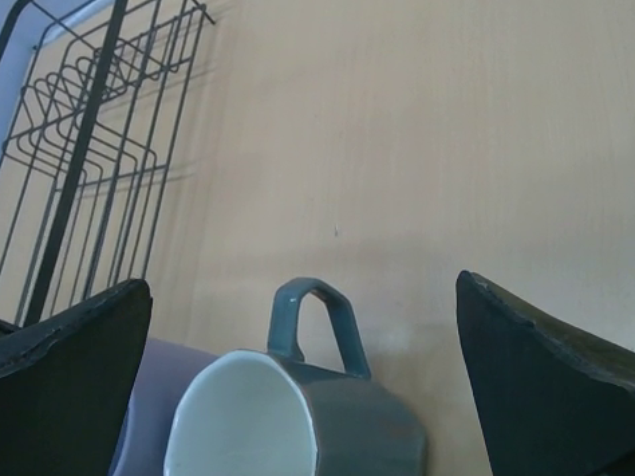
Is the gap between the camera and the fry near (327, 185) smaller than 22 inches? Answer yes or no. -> I can't spot any fry.
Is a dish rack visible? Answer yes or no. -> Yes
